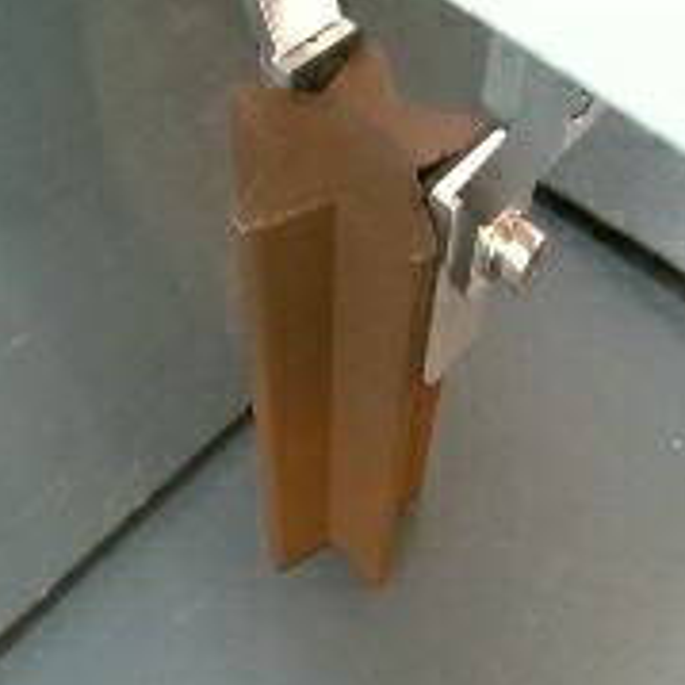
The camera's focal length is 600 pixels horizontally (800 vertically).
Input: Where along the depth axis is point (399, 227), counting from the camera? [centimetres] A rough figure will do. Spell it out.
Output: Twelve centimetres
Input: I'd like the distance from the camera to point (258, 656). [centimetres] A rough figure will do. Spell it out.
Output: Seventeen centimetres
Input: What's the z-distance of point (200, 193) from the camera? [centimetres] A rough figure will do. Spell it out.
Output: Twenty centimetres
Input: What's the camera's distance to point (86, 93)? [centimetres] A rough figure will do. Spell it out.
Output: Eighteen centimetres
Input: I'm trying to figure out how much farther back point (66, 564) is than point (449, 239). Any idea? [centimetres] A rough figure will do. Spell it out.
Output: Six centimetres
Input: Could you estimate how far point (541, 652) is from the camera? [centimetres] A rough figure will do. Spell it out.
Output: Seventeen centimetres
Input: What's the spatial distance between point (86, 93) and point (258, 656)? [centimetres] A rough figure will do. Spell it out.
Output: Fourteen centimetres
